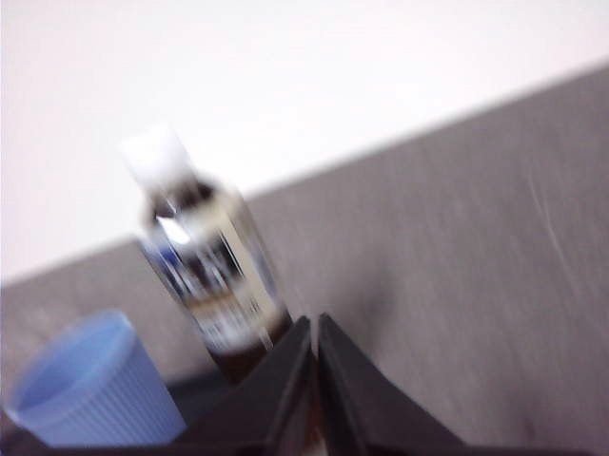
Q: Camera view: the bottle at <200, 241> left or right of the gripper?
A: left
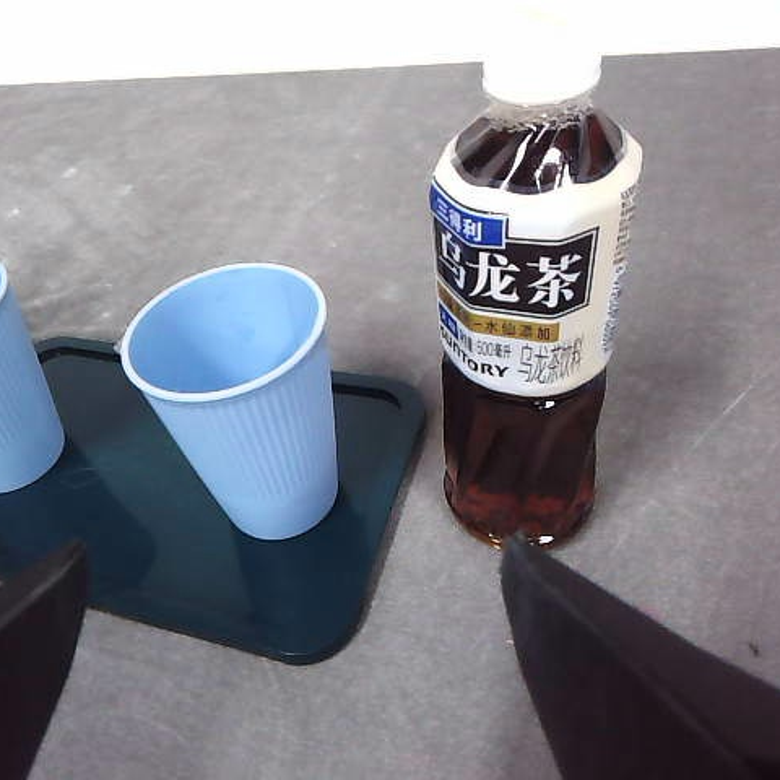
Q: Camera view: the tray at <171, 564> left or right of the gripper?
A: left
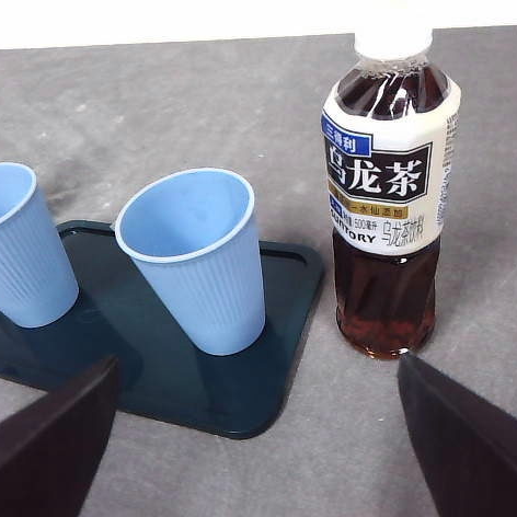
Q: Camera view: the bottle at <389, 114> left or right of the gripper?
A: right
